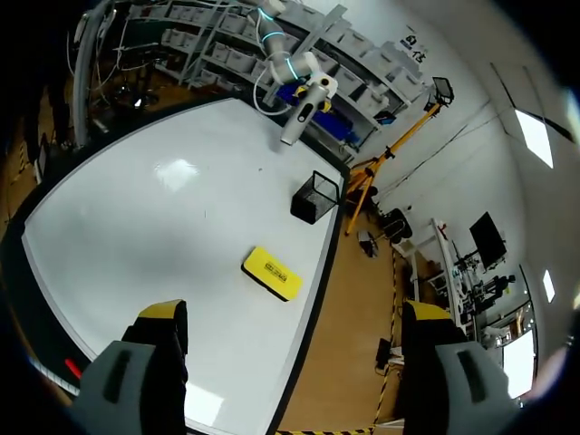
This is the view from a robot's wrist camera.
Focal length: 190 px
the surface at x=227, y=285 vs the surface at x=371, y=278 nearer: surface at x=227, y=285
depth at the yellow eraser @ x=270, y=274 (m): 0.33
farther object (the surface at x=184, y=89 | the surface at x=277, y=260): surface at x=184, y=89
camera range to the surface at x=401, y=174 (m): 2.32
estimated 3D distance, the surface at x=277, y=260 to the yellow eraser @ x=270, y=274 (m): 0.03
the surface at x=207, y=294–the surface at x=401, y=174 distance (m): 2.75
